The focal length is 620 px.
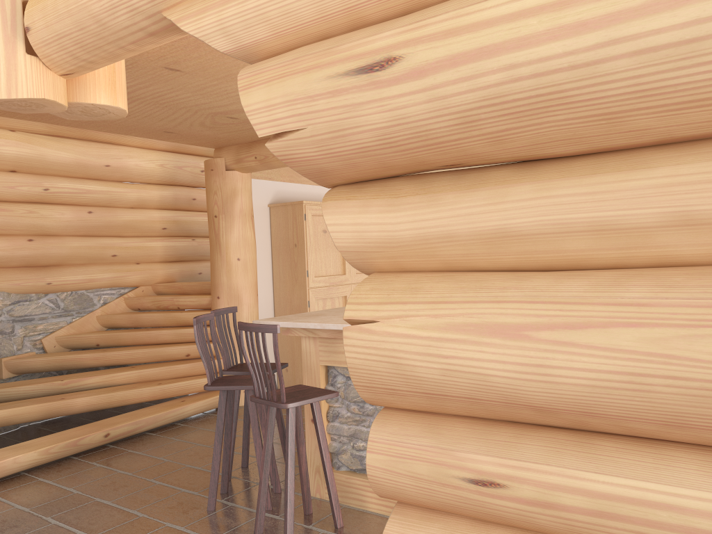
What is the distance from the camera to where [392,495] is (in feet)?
6.51

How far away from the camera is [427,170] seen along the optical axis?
207 centimetres

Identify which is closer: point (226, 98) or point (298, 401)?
point (298, 401)

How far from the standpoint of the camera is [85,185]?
719 cm

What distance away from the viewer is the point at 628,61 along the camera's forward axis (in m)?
1.45

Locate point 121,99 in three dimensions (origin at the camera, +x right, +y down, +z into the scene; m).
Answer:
(-1.41, -1.01, 3.72)

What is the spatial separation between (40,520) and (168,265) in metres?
4.32

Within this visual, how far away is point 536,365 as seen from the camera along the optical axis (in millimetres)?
1620

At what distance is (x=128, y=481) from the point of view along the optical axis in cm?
484

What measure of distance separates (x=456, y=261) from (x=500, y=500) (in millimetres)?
705

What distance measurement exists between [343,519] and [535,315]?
2.83 m

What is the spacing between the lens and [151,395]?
6472 millimetres

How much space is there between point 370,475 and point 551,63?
52.9 inches

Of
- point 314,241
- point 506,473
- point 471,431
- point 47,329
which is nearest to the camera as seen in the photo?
point 506,473

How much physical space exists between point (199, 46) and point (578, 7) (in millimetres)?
2877

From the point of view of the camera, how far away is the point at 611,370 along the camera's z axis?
4.95 feet

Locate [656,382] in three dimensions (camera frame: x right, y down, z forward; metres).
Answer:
(0.71, 0.27, 1.45)

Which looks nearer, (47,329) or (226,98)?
(226,98)

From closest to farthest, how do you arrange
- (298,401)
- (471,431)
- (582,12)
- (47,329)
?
1. (582,12)
2. (471,431)
3. (298,401)
4. (47,329)

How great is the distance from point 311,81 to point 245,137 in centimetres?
490

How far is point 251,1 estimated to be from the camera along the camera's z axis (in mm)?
2263

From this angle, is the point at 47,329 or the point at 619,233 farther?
the point at 47,329

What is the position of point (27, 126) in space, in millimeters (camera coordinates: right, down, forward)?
(-3572, -1531, 6705)
